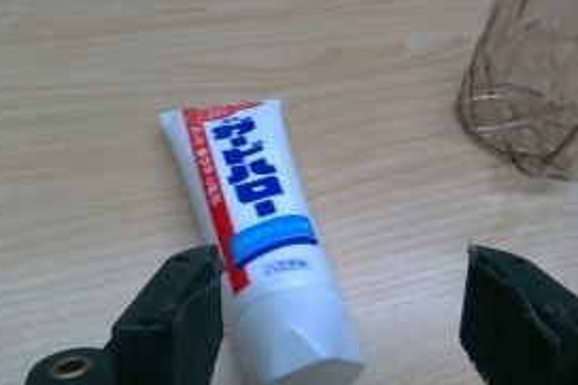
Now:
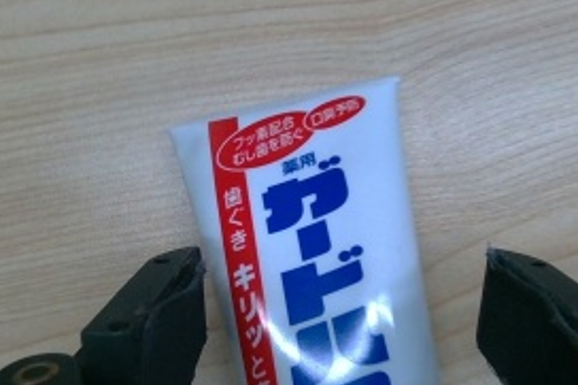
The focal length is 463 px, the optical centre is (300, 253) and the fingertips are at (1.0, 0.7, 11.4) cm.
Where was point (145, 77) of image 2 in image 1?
[141, 106]
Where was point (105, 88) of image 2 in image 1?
[117, 109]
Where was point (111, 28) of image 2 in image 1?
[123, 85]
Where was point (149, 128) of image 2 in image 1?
[143, 126]
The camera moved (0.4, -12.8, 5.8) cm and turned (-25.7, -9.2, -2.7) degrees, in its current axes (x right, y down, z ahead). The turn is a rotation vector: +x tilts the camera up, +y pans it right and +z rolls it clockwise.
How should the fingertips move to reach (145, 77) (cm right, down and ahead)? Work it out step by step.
In image 1: (141, 106)
Lens distortion: small
Without the rotation = (141, 106) rotated by (25.7, 9.2, 2.7) degrees = (201, -176)
Shift in y = -176 - 77 = -253 px
Pixels from centre = -176 - 253 = -429 px
Depth = (focal length * move down - pixels from centre * move ahead) / shift = (463 * (-12.8) - (-429) * 5.8) / (-253) = (-5926.4 - (-2488.2)) / (-253) = -3438.2 / (-253) = 13.6 cm
Right of the camera = (x - centre x) * depth / focal length = (145 - 300) * 13.6 / 463 = -4.6 cm
Down from the camera = (y - centre y) * depth / focal length = (77 - 253) * 13.6 / 463 = -5.2 cm
Offset = (right, down, depth) - fingertips = (-4.6, -5.2, 13.6) - (1.0, 0.7, 11.4) = (-5.6, -5.9, 2.2) cm
Would the fingertips close on that exact spot? no
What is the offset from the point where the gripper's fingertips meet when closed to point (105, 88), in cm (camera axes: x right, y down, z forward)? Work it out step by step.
In image 1: (117, 109)
Lens distortion: small
Without the rotation = (117, 109) rotated by (25.7, 9.2, 2.7) degrees = (173, -170)
Shift in y = -170 - 88 = -258 px
Pixels from centre = -170 - 253 = -423 px
Depth = (focal length * move down - pixels from centre * move ahead) / shift = (463 * (-12.8) - (-423) * 5.8) / (-258) = (-5926.4 - (-2453.4)) / (-258) = -3473 / (-258) = 13.5 cm
Right of the camera = (x - centre x) * depth / focal length = (105 - 300) * 13.5 / 463 = -5.7 cm
Down from the camera = (y - centre y) * depth / focal length = (88 - 253) * 13.5 / 463 = -4.8 cm
Offset = (right, down, depth) - fingertips = (-5.7, -4.8, 13.5) - (1.0, 0.7, 11.4) = (-6.7, -5.5, 2.1) cm
Would the fingertips close on that exact spot? no
